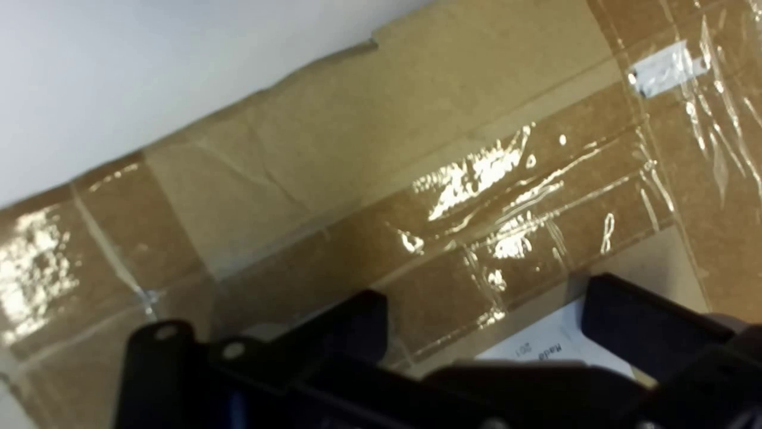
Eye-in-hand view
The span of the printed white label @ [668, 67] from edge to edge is 13 mm.
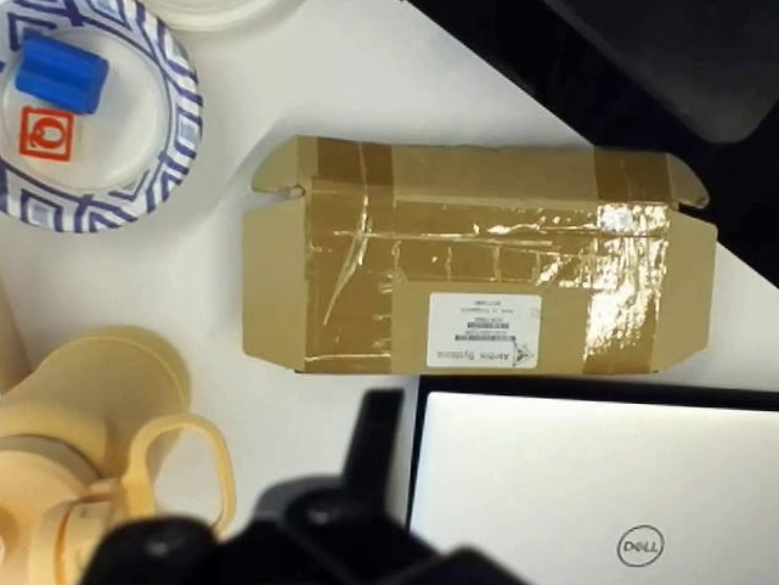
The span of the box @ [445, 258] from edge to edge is 142 mm.
